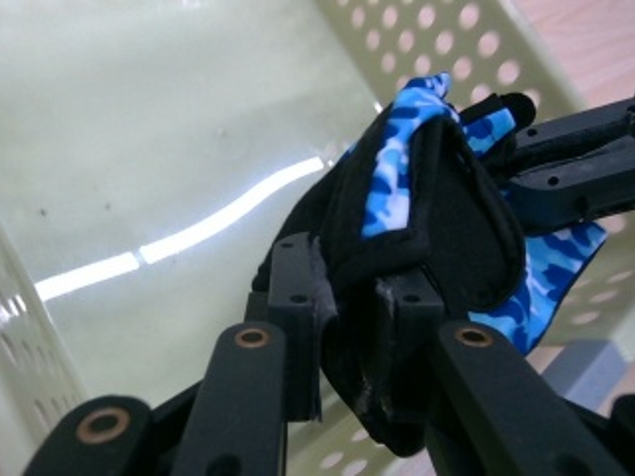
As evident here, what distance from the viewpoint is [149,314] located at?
0.158m

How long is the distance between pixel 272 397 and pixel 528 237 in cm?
11.6

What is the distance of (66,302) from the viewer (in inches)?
5.81

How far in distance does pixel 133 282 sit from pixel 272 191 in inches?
2.84

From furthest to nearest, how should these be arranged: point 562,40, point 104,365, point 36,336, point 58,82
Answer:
point 562,40
point 58,82
point 104,365
point 36,336

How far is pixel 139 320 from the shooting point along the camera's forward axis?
0.510 ft

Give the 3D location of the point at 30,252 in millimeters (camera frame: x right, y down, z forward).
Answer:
(-101, 5, 148)

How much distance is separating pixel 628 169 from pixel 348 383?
0.332 ft

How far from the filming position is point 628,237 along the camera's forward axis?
17.7 centimetres

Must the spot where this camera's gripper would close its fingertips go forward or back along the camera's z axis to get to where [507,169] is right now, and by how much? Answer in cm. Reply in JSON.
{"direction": "forward", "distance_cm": 2.6}

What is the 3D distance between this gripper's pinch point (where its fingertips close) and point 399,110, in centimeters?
4.2

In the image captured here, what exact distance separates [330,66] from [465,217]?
16.4cm

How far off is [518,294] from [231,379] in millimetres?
76

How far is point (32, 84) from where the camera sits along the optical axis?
0.547 feet

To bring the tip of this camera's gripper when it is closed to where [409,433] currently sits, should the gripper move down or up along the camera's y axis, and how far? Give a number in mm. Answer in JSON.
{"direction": "down", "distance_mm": 31}

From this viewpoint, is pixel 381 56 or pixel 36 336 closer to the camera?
pixel 36 336

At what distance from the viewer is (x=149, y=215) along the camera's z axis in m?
0.170

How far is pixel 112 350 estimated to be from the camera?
5.85 inches

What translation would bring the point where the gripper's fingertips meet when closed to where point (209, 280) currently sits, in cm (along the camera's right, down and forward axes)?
(-4.9, 1.0, 5.7)

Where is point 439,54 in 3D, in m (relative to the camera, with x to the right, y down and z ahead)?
(0.058, -0.088, 0.208)

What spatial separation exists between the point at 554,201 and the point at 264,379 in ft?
0.365

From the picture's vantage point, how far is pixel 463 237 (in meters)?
0.102

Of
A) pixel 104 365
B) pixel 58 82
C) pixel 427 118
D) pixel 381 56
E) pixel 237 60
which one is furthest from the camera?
pixel 381 56

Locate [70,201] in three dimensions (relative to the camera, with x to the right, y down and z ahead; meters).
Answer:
(-0.093, -0.014, 0.159)

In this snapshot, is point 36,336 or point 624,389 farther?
point 624,389

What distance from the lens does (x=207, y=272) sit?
0.564ft

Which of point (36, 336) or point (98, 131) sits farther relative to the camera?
point (98, 131)
